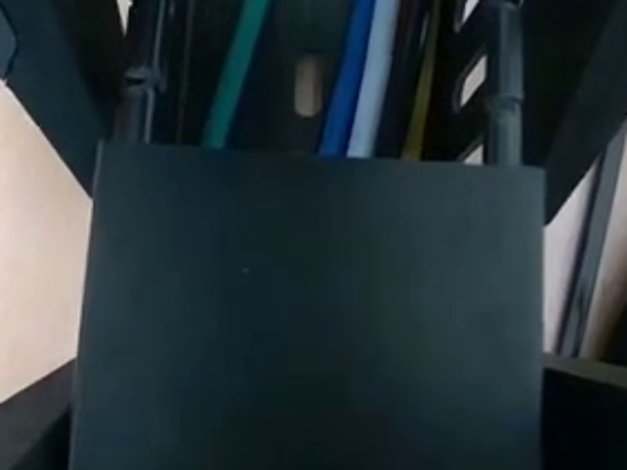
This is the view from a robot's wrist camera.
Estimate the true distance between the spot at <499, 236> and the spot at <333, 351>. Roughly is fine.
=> approximately 0.02 m
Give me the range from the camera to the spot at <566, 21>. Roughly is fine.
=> approximately 0.10 m
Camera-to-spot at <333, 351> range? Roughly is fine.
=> approximately 0.08 m
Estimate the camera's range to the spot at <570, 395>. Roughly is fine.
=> approximately 0.08 m
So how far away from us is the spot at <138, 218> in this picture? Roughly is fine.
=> approximately 0.08 m
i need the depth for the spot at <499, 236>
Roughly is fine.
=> approximately 0.08 m
